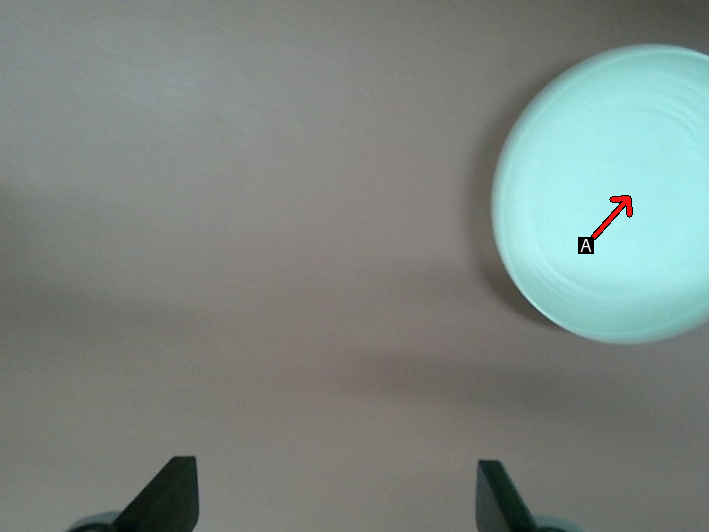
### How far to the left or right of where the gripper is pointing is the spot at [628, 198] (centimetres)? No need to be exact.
22 to the right

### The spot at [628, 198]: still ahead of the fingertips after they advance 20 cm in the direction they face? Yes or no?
Yes

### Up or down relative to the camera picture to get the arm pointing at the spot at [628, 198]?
up

